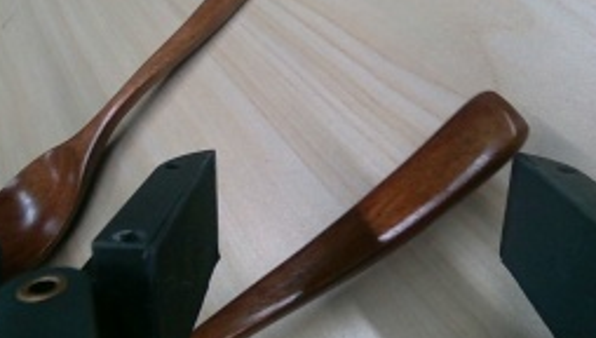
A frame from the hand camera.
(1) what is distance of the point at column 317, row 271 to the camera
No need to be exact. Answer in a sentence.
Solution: The point at column 317, row 271 is at a depth of 12 cm.
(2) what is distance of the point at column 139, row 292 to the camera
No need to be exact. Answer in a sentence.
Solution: The point at column 139, row 292 is at a depth of 7 cm.
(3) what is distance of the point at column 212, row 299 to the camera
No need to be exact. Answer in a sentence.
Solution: The point at column 212, row 299 is at a depth of 15 cm.
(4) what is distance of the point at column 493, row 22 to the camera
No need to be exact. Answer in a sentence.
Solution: The point at column 493, row 22 is at a depth of 13 cm.
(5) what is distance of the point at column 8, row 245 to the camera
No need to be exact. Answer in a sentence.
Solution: The point at column 8, row 245 is at a depth of 19 cm.
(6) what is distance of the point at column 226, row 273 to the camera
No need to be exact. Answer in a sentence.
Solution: The point at column 226, row 273 is at a depth of 15 cm.
